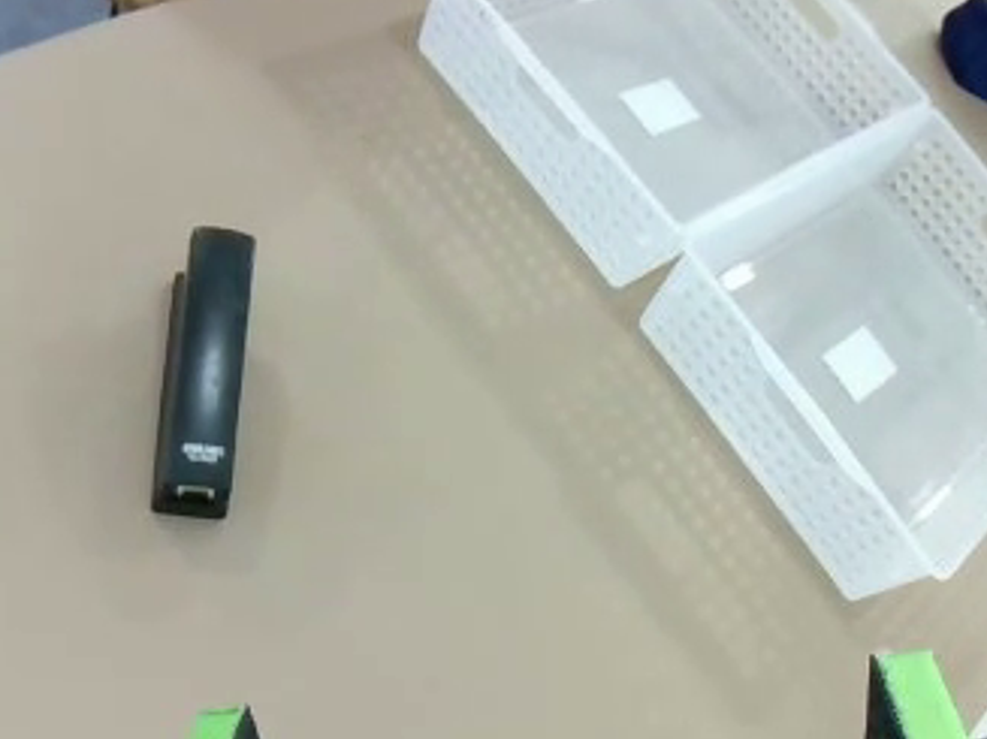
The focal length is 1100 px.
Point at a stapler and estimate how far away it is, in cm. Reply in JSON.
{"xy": [206, 366], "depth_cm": 43.5}
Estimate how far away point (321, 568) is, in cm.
46.8
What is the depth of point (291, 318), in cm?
51.8
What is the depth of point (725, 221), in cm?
54.7
